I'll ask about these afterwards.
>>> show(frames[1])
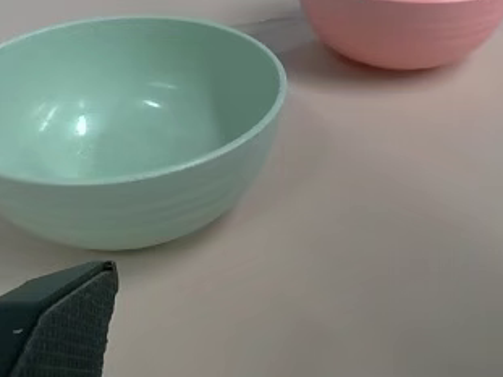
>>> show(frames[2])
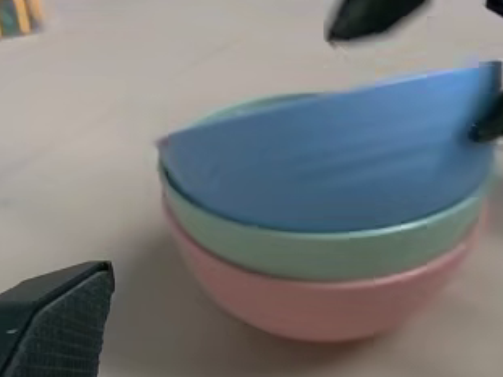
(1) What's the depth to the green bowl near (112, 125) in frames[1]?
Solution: About 11.8 inches.
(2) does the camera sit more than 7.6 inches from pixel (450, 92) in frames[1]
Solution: Yes.
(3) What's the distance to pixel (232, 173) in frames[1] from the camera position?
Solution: About 8.9 inches.
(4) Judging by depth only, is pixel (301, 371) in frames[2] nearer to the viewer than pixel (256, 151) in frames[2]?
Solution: No.
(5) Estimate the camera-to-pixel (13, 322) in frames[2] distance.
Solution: About 2.9 inches.
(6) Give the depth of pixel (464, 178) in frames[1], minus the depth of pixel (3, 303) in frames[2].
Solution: 8.1 inches.
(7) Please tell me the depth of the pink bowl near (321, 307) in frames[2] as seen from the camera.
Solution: About 8.6 inches.
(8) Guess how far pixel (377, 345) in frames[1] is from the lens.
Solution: About 8.2 inches.
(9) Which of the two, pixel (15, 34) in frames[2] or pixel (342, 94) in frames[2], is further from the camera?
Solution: Pixel (15, 34) in frames[2].
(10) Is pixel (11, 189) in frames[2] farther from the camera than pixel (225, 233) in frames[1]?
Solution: Yes.
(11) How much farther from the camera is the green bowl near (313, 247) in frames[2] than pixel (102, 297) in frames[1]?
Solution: 4.3 inches.
